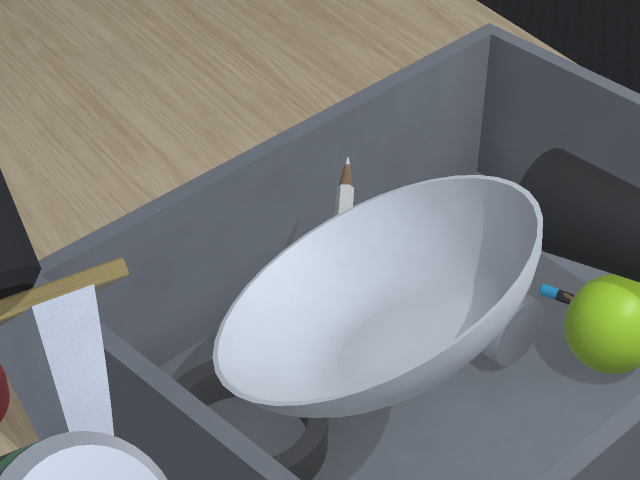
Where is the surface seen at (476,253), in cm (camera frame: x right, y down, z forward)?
(8.6, 0.7, 75.3)

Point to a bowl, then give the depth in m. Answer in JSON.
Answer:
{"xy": [382, 298], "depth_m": 0.774}

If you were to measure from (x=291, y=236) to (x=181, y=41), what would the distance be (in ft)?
1.125

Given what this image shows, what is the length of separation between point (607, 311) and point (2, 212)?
51.3 cm

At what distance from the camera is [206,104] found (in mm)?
1097

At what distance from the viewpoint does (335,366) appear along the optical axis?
73.8 centimetres

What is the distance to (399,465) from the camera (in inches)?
31.23

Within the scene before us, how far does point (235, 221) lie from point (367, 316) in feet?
0.401

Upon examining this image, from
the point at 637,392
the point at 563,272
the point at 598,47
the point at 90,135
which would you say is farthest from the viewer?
the point at 598,47

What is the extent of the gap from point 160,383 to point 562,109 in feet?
1.273

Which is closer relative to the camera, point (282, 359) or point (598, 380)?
point (282, 359)

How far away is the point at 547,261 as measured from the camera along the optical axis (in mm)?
942

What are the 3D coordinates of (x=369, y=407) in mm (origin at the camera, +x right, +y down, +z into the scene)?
(23, 80, 651)

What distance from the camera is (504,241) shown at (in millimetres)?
736

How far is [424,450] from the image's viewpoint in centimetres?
80.3

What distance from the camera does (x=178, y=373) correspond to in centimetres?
85.1

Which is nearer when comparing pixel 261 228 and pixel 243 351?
pixel 243 351

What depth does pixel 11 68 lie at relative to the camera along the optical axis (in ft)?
3.728
